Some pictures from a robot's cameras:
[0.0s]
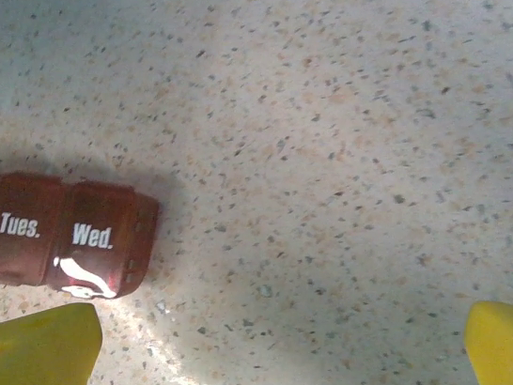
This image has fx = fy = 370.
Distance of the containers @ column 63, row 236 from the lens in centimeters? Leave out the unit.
13.4
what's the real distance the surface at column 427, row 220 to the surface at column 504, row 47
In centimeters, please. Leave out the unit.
7.9
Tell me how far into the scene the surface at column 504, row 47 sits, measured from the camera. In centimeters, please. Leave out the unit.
14.2
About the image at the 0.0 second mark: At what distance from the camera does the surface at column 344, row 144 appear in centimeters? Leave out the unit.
14.6
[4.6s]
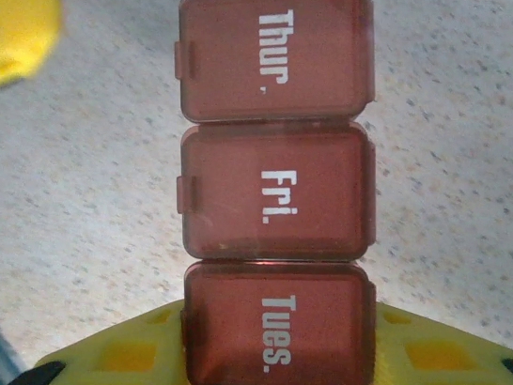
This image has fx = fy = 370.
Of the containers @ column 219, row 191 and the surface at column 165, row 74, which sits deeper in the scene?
surface at column 165, row 74
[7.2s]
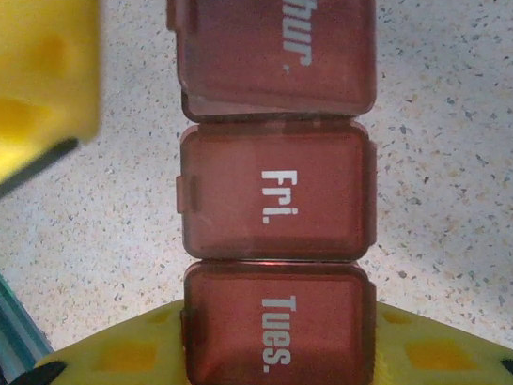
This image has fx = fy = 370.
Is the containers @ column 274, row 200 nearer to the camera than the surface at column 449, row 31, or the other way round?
containers @ column 274, row 200
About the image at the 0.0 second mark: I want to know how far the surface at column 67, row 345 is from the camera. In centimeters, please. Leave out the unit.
8.3
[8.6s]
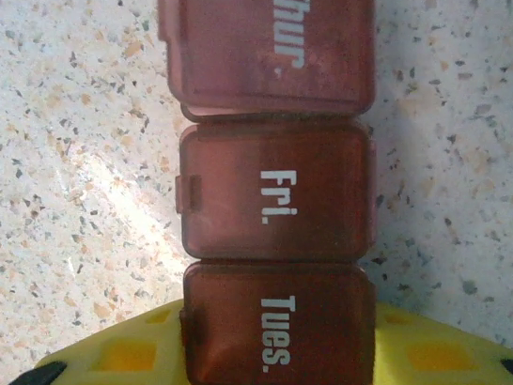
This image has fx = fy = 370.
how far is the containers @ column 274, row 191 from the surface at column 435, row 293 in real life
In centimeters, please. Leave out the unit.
5.2
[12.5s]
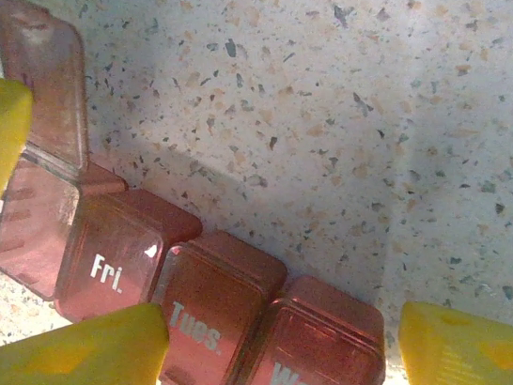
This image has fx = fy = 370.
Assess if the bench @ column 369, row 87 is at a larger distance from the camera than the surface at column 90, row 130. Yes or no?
No.
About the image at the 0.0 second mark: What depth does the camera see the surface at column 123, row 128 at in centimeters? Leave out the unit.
16.2
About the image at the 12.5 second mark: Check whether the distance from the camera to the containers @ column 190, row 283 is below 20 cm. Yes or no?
Yes.
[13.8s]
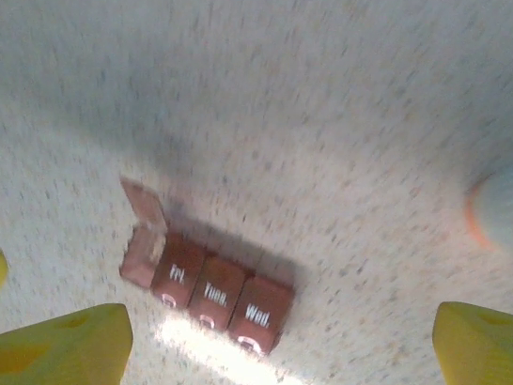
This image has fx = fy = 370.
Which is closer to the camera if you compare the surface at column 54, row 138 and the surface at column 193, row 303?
surface at column 193, row 303
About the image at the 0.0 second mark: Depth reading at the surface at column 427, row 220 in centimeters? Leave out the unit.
13.6
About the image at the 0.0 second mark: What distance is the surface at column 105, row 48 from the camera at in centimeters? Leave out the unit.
16.9
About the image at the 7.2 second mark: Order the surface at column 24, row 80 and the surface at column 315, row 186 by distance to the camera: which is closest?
surface at column 24, row 80
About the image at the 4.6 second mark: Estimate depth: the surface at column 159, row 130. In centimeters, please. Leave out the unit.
26.5
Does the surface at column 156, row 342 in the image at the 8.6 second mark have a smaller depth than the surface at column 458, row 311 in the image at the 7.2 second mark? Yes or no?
Yes.
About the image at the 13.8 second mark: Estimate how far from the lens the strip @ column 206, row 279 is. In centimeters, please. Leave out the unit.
22.5
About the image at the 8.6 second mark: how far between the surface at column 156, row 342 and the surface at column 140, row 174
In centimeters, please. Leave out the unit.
4.9
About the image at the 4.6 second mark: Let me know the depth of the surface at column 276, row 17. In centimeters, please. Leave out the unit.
7.1
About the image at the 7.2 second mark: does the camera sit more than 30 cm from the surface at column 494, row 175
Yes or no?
No.
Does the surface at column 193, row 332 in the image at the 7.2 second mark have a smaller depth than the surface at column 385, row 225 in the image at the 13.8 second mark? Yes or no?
Yes.
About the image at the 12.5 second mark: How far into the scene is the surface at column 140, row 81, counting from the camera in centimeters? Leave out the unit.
11.6
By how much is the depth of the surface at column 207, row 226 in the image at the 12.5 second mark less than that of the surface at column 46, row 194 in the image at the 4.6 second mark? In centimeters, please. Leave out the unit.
18.2
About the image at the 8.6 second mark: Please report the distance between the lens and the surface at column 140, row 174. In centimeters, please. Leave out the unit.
10.5
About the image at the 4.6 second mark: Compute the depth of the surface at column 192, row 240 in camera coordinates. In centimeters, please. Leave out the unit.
7.8
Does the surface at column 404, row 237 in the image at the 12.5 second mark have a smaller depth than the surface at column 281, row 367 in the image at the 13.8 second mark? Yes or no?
Yes.
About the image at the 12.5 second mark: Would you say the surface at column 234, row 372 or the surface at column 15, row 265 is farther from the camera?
surface at column 15, row 265
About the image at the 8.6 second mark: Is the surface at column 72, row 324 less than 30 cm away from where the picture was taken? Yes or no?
Yes.
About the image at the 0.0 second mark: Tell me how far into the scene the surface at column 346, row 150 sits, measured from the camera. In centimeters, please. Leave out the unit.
14.5
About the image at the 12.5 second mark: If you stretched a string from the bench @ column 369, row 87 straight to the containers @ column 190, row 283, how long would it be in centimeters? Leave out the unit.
6.7
